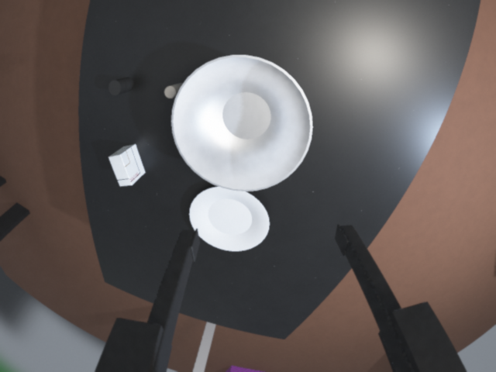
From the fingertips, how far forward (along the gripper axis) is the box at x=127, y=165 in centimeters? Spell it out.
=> Twenty-eight centimetres.
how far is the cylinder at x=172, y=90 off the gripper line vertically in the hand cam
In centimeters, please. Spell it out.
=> Up: eight centimetres.
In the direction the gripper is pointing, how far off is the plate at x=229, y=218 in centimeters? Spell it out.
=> Thirty-one centimetres.
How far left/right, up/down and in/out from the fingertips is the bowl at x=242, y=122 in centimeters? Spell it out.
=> Left: two centimetres, up: two centimetres, forward: twenty-eight centimetres.
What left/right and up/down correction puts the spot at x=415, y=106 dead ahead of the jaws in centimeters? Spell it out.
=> Right: twenty-eight centimetres, up: seven centimetres.
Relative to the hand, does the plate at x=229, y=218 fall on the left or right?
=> Left.
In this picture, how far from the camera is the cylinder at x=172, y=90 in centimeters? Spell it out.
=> Thirty-three centimetres.
